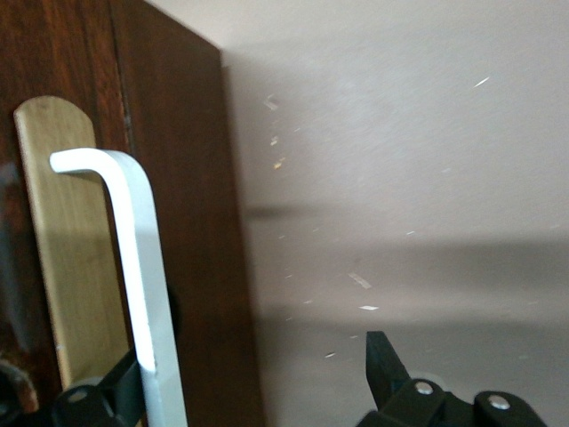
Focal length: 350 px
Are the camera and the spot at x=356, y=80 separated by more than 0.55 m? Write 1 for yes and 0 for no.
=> 0
